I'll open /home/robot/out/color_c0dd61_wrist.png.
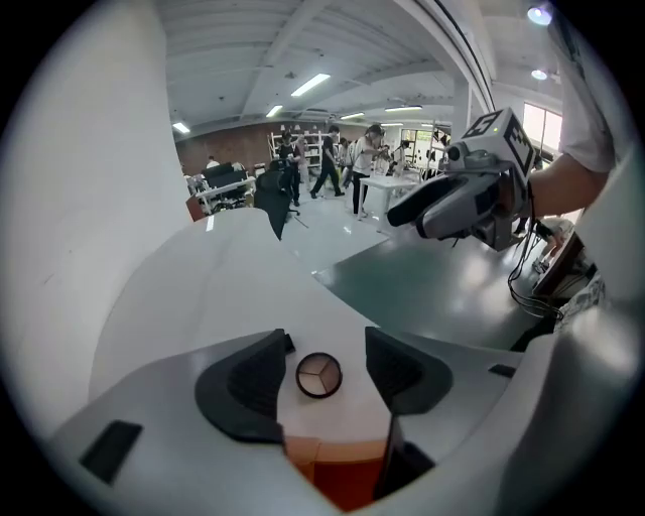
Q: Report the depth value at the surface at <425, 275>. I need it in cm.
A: 128.3
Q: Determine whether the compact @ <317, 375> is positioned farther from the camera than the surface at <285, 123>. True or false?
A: false
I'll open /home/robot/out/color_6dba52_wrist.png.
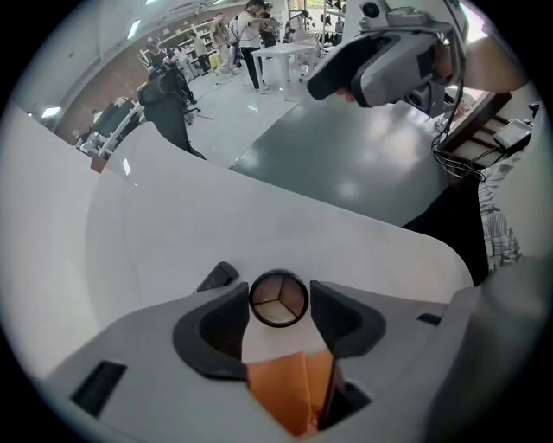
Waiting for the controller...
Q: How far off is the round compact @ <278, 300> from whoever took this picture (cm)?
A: 9.4
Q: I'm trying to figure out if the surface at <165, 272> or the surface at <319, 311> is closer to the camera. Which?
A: surface at <319, 311>
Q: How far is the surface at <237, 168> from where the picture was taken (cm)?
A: 107.9
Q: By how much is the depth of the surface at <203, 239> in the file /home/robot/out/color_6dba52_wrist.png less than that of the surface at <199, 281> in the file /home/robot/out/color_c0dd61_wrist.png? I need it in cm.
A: 12.8
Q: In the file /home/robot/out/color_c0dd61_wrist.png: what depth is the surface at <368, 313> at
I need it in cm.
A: 101.7
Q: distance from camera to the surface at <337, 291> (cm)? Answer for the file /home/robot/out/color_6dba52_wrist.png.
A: 6.9
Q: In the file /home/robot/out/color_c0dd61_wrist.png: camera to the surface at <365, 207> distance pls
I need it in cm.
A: 288.8
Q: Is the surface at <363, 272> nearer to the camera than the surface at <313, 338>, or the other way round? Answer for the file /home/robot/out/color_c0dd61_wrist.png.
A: surface at <313, 338>
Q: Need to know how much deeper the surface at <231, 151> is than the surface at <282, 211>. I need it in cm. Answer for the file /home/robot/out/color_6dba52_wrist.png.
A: 123.9
